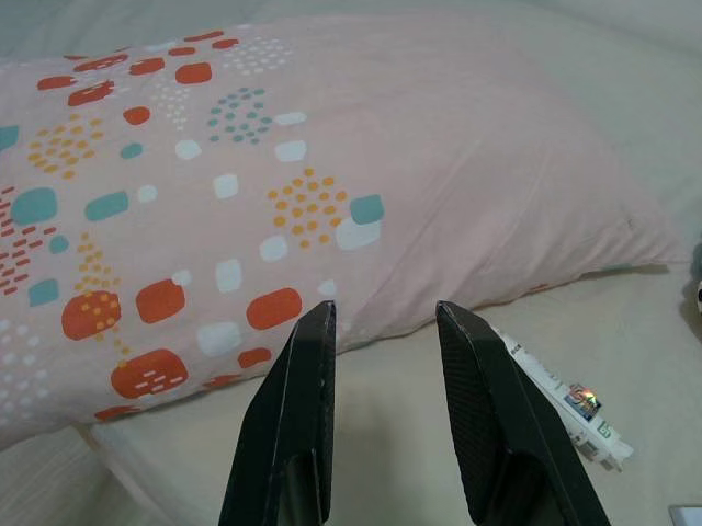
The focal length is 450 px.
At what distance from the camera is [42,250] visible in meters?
0.29

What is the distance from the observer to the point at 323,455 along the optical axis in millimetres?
70

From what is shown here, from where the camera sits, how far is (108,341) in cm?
28.3

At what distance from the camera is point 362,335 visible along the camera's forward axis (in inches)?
13.21

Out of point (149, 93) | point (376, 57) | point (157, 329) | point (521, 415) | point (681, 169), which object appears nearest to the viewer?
point (521, 415)

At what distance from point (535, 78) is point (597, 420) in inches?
11.72

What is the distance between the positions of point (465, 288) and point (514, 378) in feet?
0.89

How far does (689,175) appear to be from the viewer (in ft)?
1.58

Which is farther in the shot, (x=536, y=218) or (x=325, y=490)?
(x=536, y=218)

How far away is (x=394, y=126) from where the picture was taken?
1.140ft

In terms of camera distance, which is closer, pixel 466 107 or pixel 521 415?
pixel 521 415

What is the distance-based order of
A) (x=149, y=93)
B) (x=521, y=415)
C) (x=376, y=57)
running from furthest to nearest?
(x=376, y=57), (x=149, y=93), (x=521, y=415)

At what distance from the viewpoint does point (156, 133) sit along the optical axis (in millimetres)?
322

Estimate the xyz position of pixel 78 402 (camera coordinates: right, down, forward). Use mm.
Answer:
(-177, 95, 292)

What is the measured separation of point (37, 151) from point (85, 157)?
3.5cm

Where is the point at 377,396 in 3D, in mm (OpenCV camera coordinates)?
(22, 107, 343)

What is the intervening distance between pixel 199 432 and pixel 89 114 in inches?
9.77

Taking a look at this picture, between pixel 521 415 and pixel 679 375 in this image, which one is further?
pixel 679 375

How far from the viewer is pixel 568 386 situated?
350mm

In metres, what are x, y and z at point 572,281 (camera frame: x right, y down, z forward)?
(0.198, 0.021, 0.394)

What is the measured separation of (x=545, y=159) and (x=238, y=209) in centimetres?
24.6

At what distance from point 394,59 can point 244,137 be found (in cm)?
15.7

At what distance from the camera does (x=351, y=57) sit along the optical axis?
0.39 meters
